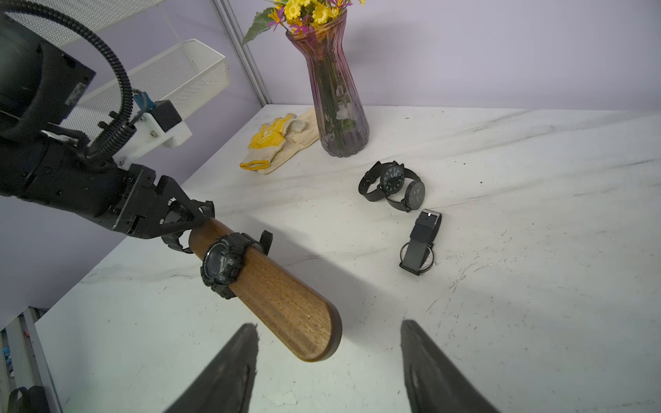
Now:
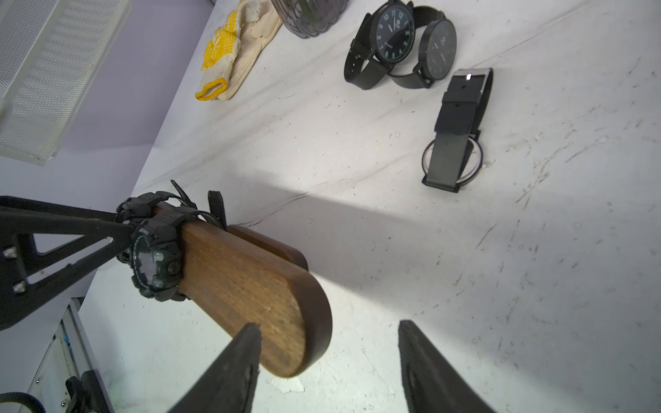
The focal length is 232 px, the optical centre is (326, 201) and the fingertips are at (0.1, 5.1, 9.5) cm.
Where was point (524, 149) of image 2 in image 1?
[455, 260]
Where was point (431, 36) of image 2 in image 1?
[412, 187]
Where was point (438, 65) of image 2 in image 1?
[414, 202]
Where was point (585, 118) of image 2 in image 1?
[483, 251]
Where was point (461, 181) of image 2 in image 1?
[421, 269]
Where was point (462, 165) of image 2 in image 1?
[422, 260]
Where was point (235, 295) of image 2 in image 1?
[285, 304]
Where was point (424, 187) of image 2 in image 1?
[400, 268]
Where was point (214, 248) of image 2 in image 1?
[275, 270]
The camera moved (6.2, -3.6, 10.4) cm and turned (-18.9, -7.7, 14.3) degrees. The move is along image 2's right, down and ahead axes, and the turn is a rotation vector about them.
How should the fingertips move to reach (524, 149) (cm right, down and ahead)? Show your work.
Match in image 1: (455, 260)
Lens distortion: small
Without the rotation = (455, 260) rotated by (18.9, 7.7, -14.3) degrees = (500, 144)
Shift in x = 500 - 524 = -24 px
Pixels from centre = 500 - 326 = 174 px
Depth = (focal length · move right - pixels from centre · move ahead) / shift = (232 · 6.2 - 174 · 10.4) / (-24) = (1438.4 - 1809.6) / (-24) = -371.2 / (-24) = 15.5 cm
Right of the camera ≈ 13.3 cm
Down from the camera ≈ -3.2 cm
From the fingertips = (right, down, depth) - fingertips = (13.3, -3.2, 15.5) - (0.1, 5.1, 9.5) = (13.2, -8.3, 6.0) cm
Between the fingers? no
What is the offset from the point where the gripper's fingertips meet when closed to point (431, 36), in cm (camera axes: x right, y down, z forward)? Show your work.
Match in image 1: (412, 187)
Lens distortion: small, but non-square pixels can throw off triangulation
Estimated depth ≈ 17.5 cm
Right of the camera ≈ 7.9 cm
Down from the camera ≈ -11.6 cm
From the fingertips = (right, down, depth) - fingertips = (7.9, -11.6, 17.5) - (0.1, 5.1, 9.5) = (7.8, -16.7, 8.0) cm
Between the fingers? no
